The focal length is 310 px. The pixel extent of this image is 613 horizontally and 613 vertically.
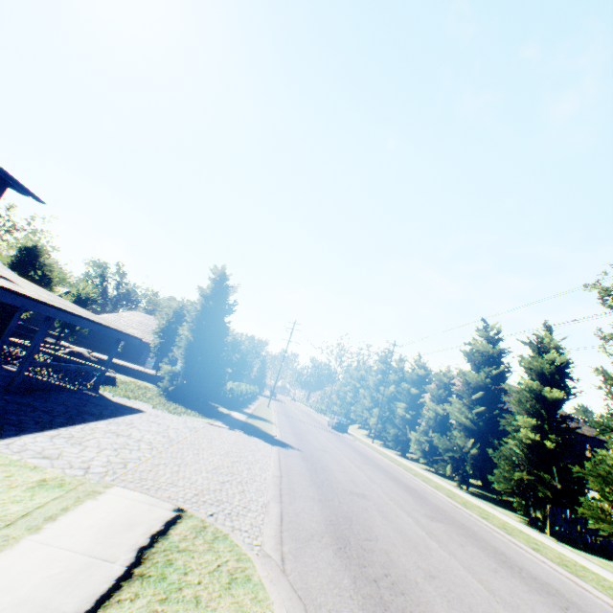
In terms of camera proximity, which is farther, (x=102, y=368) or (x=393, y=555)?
(x=102, y=368)

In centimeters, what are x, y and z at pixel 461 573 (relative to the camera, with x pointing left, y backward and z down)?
(-343, -680, 592)

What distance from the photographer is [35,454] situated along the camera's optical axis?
6090 millimetres

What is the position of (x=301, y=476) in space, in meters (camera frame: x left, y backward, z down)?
(0.18, -10.73, 5.95)

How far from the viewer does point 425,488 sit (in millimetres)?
16406

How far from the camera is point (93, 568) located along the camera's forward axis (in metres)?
3.49

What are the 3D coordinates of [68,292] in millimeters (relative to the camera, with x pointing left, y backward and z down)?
(39944, -51438, -2331)

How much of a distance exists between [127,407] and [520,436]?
63.8ft

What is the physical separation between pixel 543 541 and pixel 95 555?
1592 cm

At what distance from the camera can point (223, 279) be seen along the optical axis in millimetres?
23719

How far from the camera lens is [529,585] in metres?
7.36

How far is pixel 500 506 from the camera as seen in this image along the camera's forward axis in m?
18.5

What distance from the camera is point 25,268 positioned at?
1077 inches

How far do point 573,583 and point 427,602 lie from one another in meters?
7.00

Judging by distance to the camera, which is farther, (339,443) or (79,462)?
(339,443)

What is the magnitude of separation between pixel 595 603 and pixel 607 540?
359 inches

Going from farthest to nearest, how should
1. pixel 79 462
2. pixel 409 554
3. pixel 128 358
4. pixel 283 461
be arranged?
1. pixel 128 358
2. pixel 283 461
3. pixel 409 554
4. pixel 79 462

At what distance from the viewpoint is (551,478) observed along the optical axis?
14.7 metres

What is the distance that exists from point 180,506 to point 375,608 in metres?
3.59

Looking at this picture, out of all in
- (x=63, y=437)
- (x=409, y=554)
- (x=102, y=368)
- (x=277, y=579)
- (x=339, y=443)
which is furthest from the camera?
(x=339, y=443)

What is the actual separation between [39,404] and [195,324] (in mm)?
12631

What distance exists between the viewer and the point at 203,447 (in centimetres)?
1038

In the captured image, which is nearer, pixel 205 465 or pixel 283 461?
pixel 205 465
